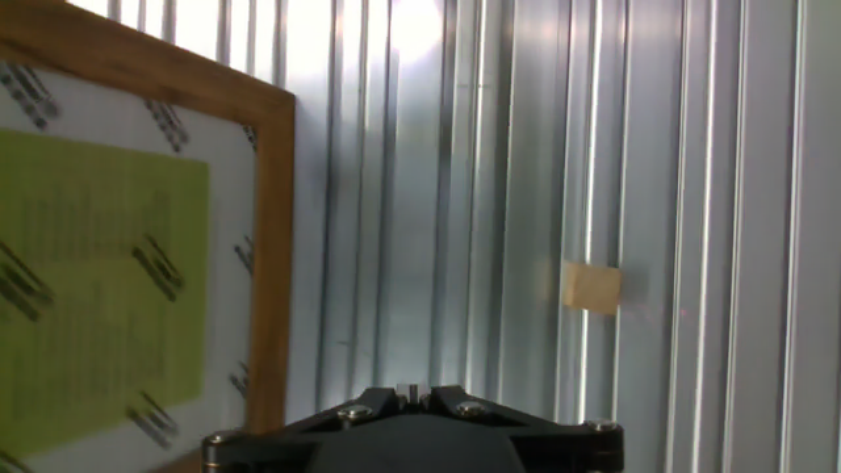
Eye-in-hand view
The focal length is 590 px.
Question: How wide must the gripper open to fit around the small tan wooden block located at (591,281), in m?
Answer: 0.036 metres or so.

